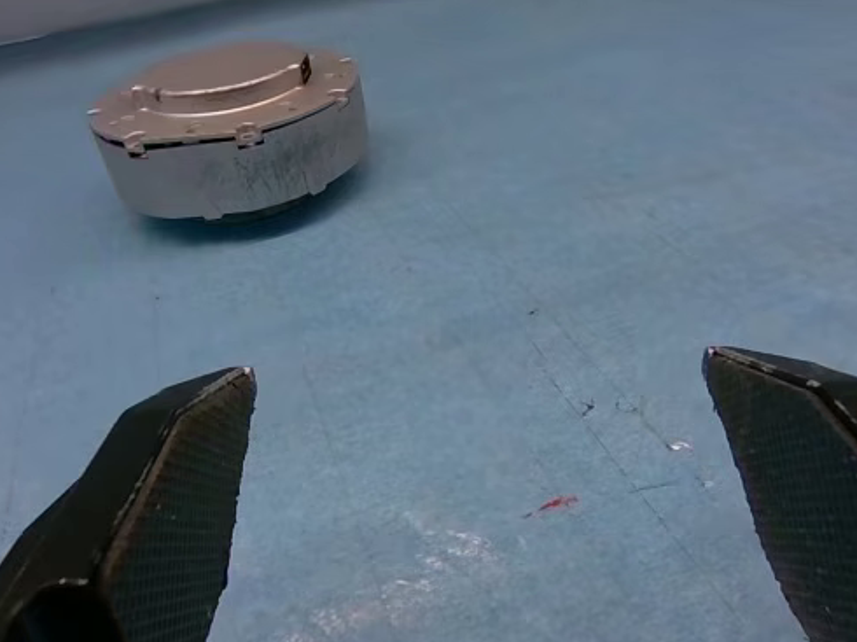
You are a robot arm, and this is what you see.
Question: Give me the width of the round grey motor housing near (233, 130), please. Reply in plain English.
Answer: Something like 8.7 cm.

